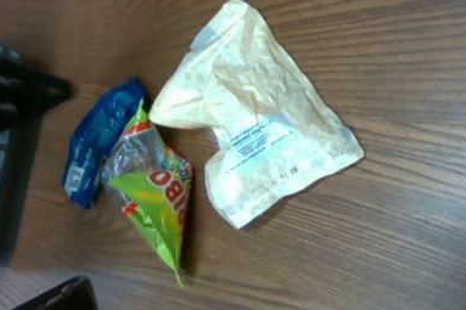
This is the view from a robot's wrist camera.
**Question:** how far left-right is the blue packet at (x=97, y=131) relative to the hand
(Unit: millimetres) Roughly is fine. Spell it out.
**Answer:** two hundred eighteen millimetres left

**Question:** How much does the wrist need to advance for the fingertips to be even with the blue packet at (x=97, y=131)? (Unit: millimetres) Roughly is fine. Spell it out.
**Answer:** three hundred fifty millimetres

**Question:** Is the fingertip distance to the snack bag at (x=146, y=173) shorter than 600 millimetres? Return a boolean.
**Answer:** true

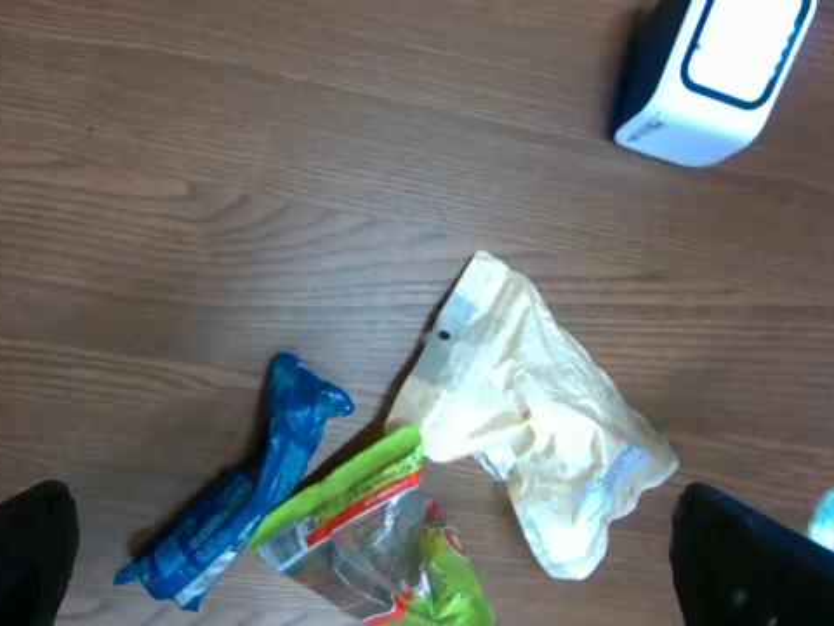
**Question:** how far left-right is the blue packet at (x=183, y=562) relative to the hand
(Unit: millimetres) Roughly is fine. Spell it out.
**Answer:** one hundred twelve millimetres left

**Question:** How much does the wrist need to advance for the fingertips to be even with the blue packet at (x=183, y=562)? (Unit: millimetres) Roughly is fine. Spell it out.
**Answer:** one hundred seventy-one millimetres

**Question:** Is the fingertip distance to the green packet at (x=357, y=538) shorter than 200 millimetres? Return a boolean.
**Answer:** false

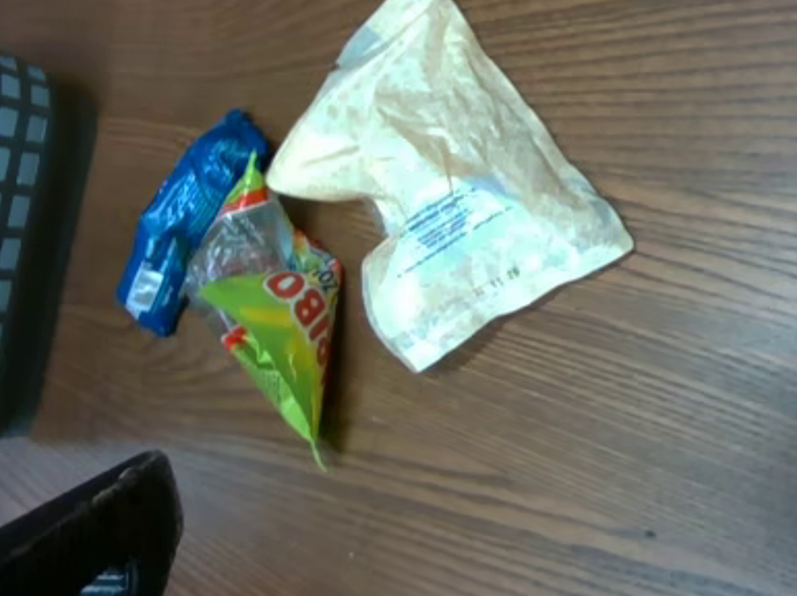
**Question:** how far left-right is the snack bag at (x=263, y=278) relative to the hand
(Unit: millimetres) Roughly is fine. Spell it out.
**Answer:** one hundred thirty-seven millimetres left

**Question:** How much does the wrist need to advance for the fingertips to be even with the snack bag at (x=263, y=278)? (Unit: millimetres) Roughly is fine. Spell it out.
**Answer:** two hundred seventy-one millimetres

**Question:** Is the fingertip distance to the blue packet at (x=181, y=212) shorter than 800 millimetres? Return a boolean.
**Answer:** true

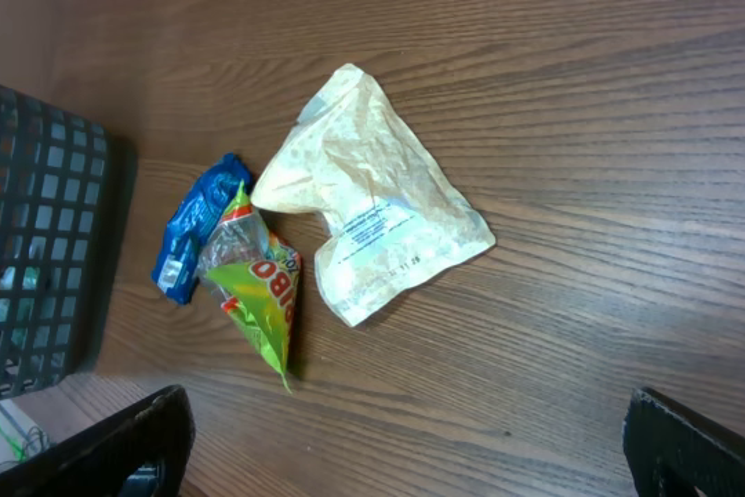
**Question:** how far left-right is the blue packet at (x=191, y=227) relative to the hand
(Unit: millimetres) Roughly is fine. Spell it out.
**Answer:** two hundred twenty-one millimetres left

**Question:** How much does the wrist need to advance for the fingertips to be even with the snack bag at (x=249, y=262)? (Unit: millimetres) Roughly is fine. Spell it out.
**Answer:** two hundred seventy-four millimetres

